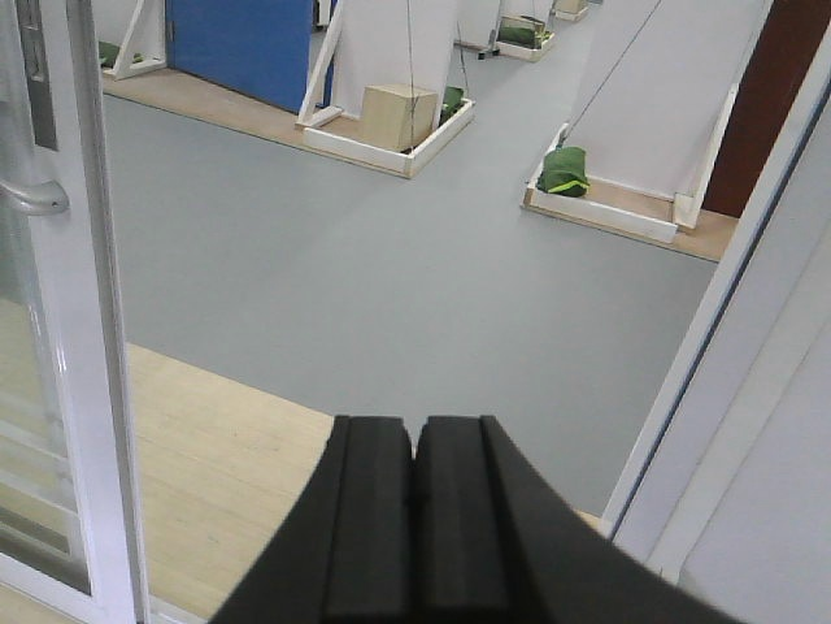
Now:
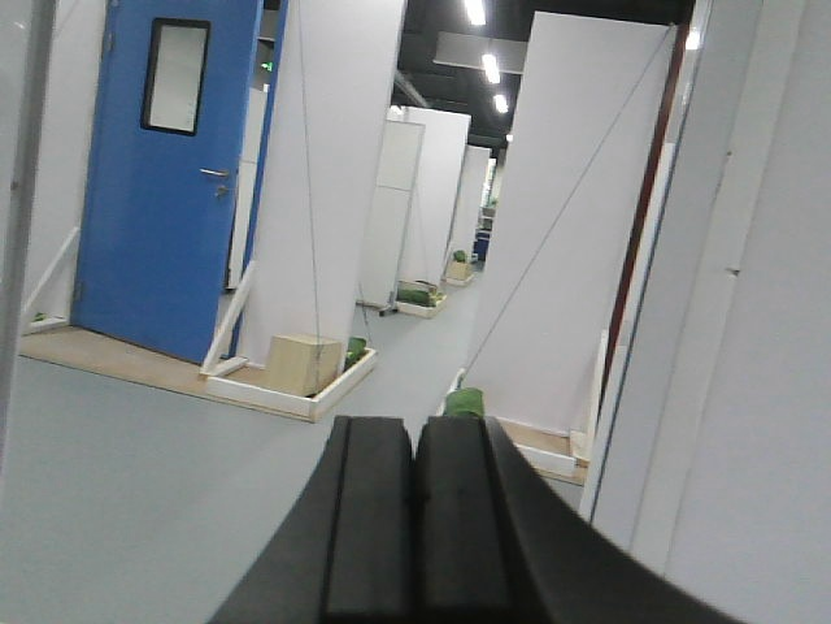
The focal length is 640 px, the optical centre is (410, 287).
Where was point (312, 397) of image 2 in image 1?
[407, 152]
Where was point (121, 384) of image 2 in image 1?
[222, 132]
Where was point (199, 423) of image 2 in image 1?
[298, 175]
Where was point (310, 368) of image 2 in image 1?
[405, 122]
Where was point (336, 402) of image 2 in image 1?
[432, 158]
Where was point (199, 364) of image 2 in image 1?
[295, 113]
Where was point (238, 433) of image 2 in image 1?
[335, 187]
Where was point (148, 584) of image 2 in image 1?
[263, 324]
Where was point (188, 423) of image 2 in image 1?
[289, 175]
